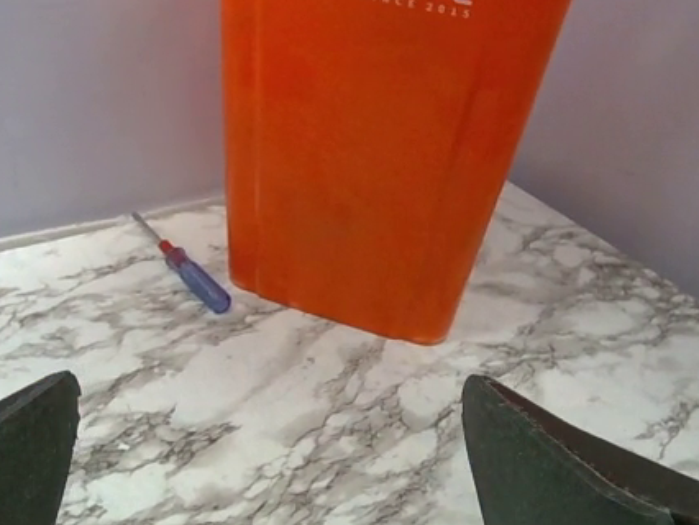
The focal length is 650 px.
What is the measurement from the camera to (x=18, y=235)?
26.89 inches

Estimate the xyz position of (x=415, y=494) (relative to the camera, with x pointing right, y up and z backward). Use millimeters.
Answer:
(50, -177, -482)

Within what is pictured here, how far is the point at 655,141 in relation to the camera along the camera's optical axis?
808mm

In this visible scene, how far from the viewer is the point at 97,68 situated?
651 mm

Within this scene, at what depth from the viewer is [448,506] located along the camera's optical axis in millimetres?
478

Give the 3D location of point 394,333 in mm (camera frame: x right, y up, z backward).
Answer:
(43, -70, -626)

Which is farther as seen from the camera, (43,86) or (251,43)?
(43,86)

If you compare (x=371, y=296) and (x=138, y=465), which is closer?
(x=138, y=465)

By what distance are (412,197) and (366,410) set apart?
0.601 ft

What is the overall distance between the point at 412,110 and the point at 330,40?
0.080 m

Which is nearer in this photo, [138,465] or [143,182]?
[138,465]

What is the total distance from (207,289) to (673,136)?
0.568 meters

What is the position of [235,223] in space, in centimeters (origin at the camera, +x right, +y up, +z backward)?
(-11.1, 3.7, -61.9)

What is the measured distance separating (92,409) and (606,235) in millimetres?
687

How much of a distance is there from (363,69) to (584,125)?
490 millimetres

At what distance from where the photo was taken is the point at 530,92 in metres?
0.478

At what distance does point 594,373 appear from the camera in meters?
0.629

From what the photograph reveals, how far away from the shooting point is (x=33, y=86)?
62.4cm

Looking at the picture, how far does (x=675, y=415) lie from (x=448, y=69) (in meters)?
0.379

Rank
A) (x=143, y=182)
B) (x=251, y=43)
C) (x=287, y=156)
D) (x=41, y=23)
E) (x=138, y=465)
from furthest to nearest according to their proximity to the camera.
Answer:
1. (x=143, y=182)
2. (x=41, y=23)
3. (x=287, y=156)
4. (x=251, y=43)
5. (x=138, y=465)

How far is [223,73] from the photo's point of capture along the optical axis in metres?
0.542

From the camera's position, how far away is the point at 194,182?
2.589 feet

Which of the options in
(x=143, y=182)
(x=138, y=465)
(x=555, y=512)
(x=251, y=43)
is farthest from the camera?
(x=143, y=182)
